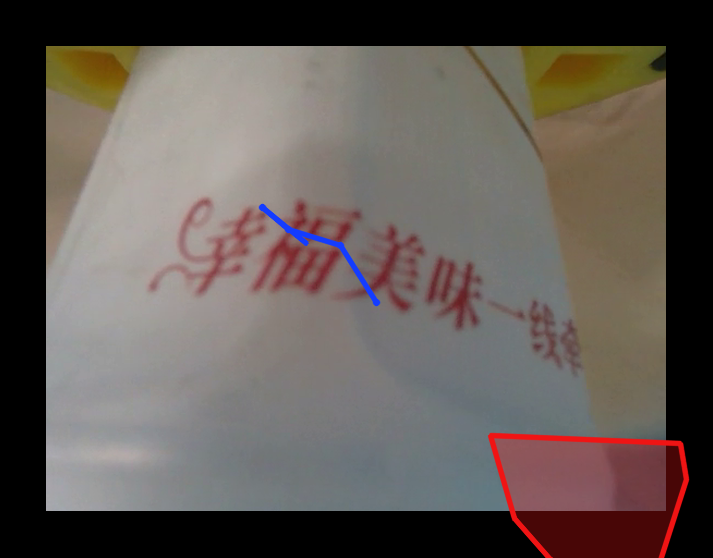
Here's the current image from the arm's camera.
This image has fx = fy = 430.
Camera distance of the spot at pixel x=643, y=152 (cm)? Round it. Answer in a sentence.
Looking through the camera, the spot at pixel x=643, y=152 is about 13 centimetres away.

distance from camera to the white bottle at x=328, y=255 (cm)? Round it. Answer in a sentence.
Looking through the camera, the white bottle at x=328, y=255 is about 5 centimetres away.

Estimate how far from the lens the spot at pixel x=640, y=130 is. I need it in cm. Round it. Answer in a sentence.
The camera sees the spot at pixel x=640, y=130 at a depth of 14 centimetres.

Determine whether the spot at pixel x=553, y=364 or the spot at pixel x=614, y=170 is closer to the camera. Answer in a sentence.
Between the spot at pixel x=553, y=364 and the spot at pixel x=614, y=170, the one more in the foreground is the spot at pixel x=553, y=364.

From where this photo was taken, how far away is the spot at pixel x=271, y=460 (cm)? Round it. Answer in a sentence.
The z-distance from the camera to the spot at pixel x=271, y=460 is 4 centimetres.

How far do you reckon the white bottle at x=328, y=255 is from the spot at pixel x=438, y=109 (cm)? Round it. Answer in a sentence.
The vector from the white bottle at x=328, y=255 to the spot at pixel x=438, y=109 has a length of 2 centimetres.

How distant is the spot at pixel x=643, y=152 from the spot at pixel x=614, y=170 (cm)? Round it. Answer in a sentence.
Measured point to point, the spot at pixel x=614, y=170 and the spot at pixel x=643, y=152 are 1 centimetre apart.

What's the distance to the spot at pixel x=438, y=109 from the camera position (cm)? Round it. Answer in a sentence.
From the lens, the spot at pixel x=438, y=109 is about 5 centimetres away.

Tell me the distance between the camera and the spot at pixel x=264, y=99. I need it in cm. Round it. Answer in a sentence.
The camera sees the spot at pixel x=264, y=99 at a depth of 5 centimetres.

